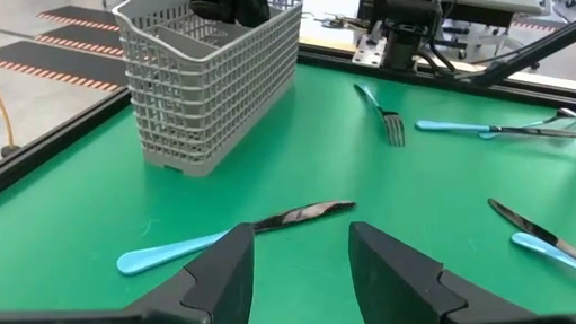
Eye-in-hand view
Q: how far away is pixel <25, 120> from the camera in this shot
A rough figure will do. Use a full sentence.
A: Pixel <25, 120> sits 207 centimetres from the camera.
Q: how far away is pixel <69, 92> from the camera in this shot
A rough figure will do. Use a full sentence.
A: Pixel <69, 92> sits 240 centimetres from the camera.
Q: how far away is pixel <437, 145> from the camera in this shot
A rough figure will do. Use a full sentence.
A: Pixel <437, 145> sits 50 centimetres from the camera.
